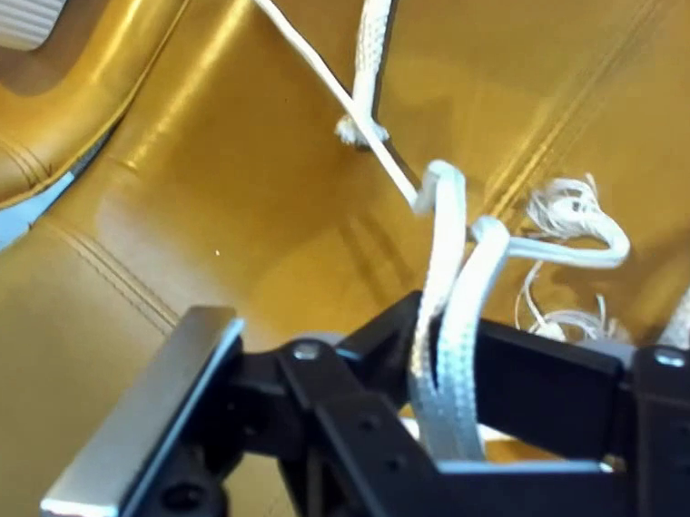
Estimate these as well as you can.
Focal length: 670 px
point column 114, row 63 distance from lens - 39 centimeters
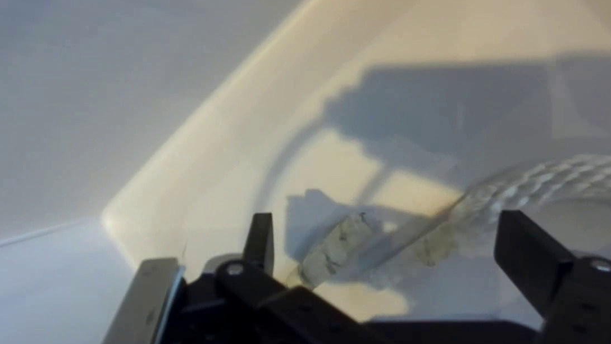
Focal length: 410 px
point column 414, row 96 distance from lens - 20 centimeters
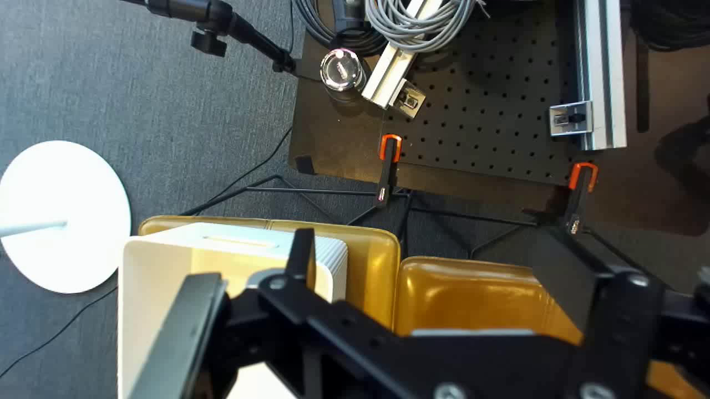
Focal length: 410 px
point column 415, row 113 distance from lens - 60 centimeters
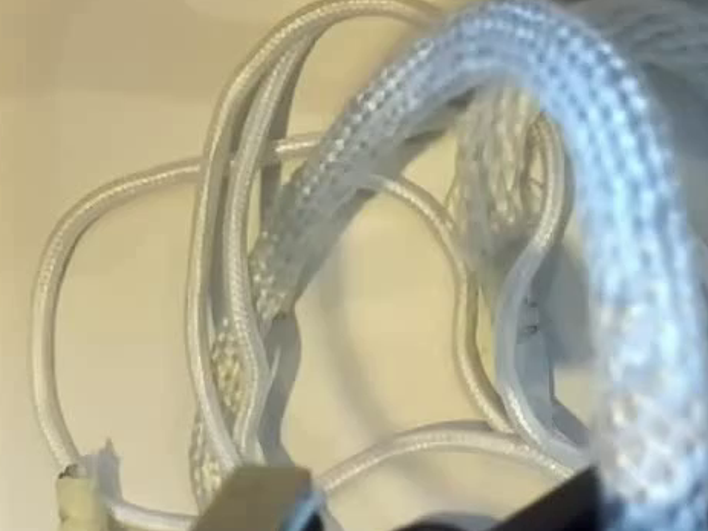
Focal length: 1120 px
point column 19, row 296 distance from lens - 37 centimeters
